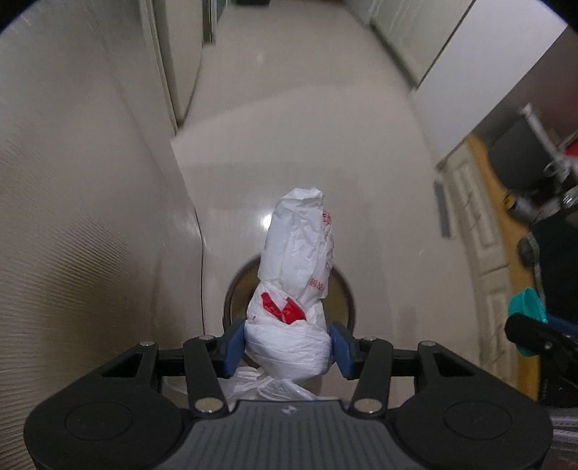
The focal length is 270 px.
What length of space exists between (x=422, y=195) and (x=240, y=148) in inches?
28.15

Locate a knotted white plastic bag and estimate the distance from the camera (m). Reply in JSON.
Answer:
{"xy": [292, 289], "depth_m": 0.142}

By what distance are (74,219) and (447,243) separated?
42.72 inches

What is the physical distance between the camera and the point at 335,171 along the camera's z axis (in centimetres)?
91.0

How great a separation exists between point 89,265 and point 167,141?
0.350 m

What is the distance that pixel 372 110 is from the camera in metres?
1.038

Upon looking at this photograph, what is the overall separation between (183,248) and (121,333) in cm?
33.3

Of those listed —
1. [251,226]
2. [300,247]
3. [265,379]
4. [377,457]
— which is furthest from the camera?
[251,226]

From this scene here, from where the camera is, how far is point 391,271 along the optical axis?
843mm

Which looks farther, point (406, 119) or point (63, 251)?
point (406, 119)

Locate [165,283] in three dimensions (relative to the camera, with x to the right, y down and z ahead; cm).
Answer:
(-21.6, 3.3, 43.9)

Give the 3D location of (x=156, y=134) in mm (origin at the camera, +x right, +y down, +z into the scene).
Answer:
(-217, -215, 369)

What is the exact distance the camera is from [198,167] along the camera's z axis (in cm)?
84.1

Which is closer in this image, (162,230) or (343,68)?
(162,230)

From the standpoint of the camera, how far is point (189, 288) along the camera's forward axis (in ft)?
2.026

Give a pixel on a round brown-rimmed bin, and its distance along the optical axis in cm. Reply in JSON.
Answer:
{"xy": [231, 300], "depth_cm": 50.8}

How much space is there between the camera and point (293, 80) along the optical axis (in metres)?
1.023

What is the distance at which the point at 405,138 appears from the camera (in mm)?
1019

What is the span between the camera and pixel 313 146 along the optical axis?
925 mm
